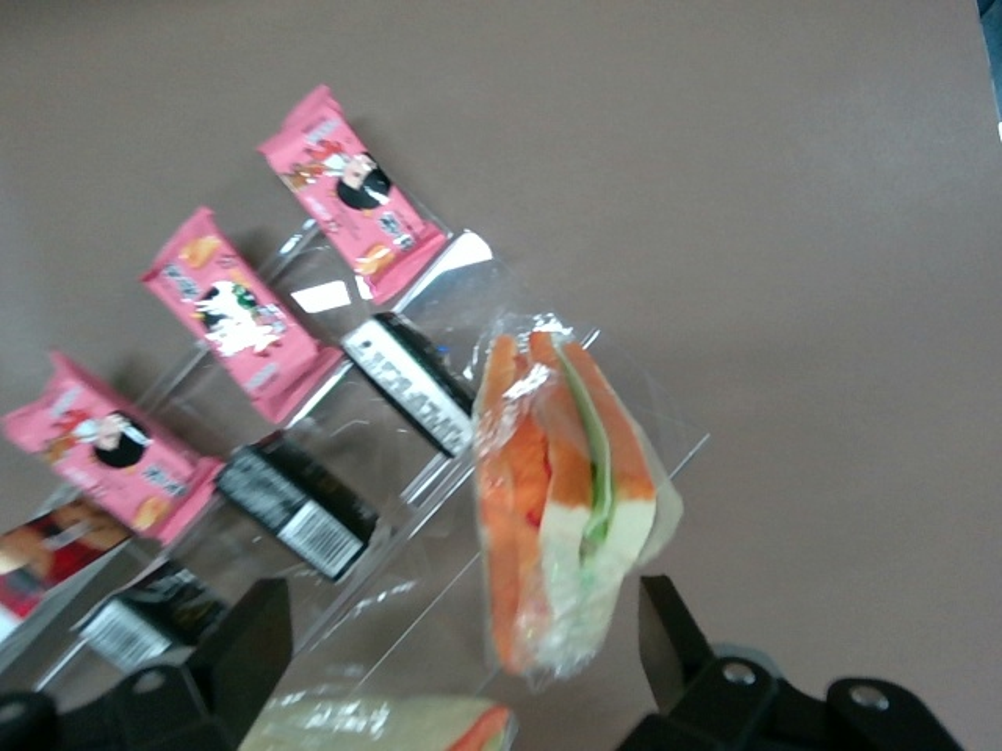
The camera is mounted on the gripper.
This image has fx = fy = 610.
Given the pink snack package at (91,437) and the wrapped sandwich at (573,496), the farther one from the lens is the pink snack package.
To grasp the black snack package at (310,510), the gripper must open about 1.5in.
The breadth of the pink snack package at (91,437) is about 2.1in.
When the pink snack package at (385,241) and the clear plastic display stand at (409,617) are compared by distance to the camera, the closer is the pink snack package.
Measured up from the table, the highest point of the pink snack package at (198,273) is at 2.6in.
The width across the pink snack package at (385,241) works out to 1.8in.
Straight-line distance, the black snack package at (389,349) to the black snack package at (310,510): 3.2in.
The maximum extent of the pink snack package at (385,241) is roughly 4.7in.
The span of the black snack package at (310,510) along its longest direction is 2.9in.
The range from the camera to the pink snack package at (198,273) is 13.4in.
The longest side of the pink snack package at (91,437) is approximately 4.3in.
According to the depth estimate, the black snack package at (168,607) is 11.3in from the camera.
